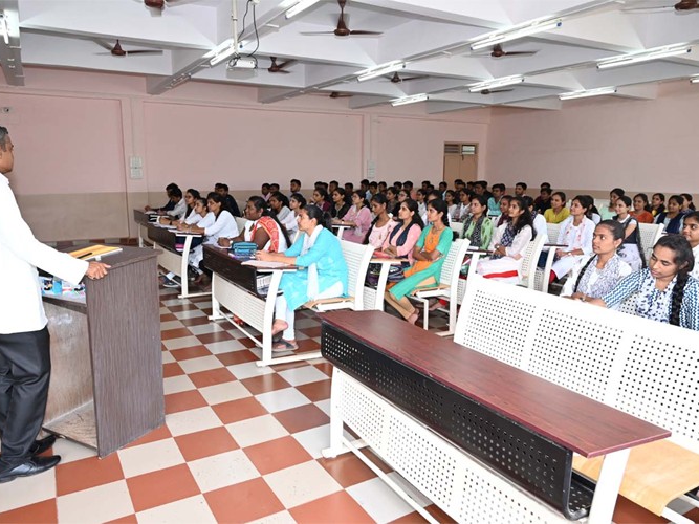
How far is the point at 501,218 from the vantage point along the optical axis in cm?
622

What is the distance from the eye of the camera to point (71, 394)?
2.91m

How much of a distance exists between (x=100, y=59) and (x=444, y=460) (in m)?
8.28

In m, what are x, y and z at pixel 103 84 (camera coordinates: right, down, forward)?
(-4.52, -3.26, 9.47)

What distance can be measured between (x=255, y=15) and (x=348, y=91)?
4649 millimetres

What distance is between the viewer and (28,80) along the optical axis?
8.82 m

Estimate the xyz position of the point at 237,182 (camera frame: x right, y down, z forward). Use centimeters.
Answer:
(-241, -170, 1113)

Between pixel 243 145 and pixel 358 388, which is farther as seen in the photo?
pixel 243 145

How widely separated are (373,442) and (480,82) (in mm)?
7452

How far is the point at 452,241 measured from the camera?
4.49 metres

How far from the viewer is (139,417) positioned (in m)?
2.71

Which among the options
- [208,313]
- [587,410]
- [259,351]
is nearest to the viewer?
[587,410]

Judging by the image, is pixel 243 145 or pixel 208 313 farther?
pixel 243 145

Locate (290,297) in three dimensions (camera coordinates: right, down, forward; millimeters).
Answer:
(-448, 267, 3960)

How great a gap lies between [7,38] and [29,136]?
13.6 feet

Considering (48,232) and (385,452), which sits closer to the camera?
(385,452)

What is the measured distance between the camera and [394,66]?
7.12m

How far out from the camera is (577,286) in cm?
321

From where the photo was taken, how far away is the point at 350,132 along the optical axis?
1242 centimetres

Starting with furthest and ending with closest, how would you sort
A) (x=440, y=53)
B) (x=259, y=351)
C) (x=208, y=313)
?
(x=440, y=53) → (x=208, y=313) → (x=259, y=351)

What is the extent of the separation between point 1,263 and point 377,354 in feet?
5.30

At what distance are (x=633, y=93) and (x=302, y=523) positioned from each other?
10.5 m

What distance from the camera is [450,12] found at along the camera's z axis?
4832 mm
